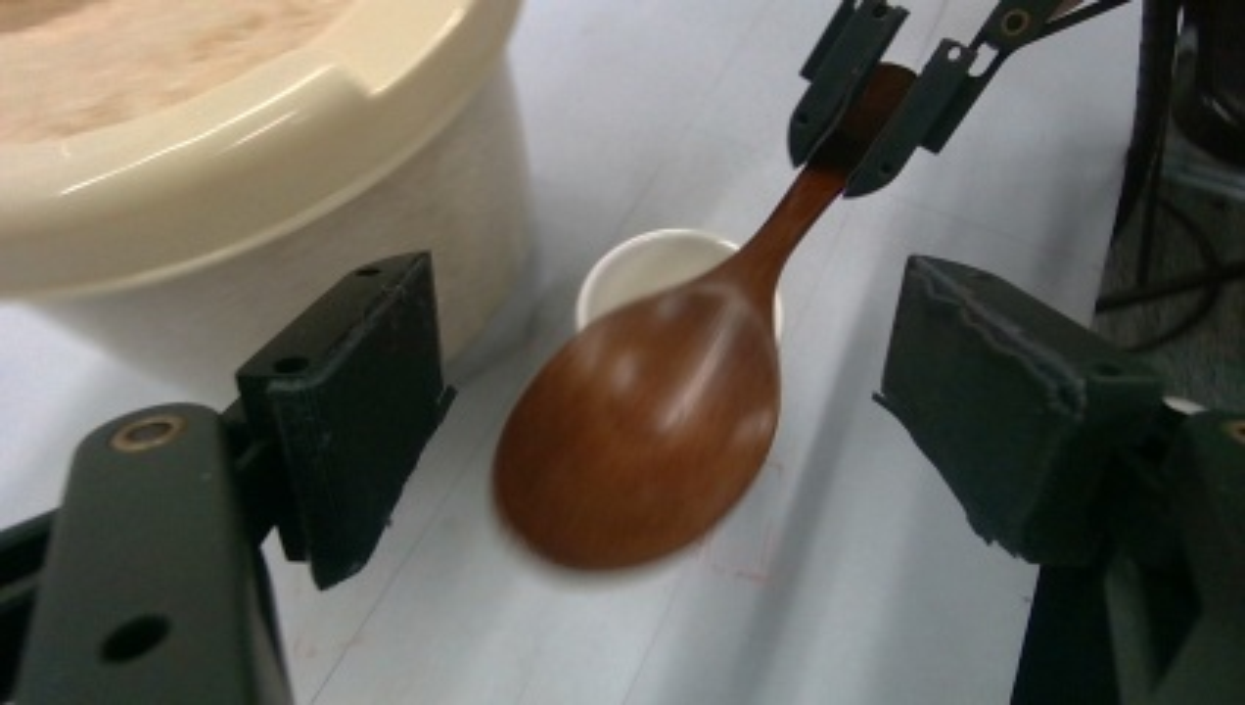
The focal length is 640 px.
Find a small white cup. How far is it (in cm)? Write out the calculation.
Location: (662, 257)
Edges: (578, 295), (712, 235)
Size in pixels = √((712 - 578)² + (295 - 235)²) = 147 px
True size ≈ 4.8 cm
Depth = focal length × true size / size in pixels = 640 × 4.8 / 147 = 20.9 cm
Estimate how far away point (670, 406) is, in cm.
11.4
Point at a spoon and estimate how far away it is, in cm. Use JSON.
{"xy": [638, 433], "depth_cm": 11.2}
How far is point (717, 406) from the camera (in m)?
0.117
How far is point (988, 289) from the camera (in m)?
0.091
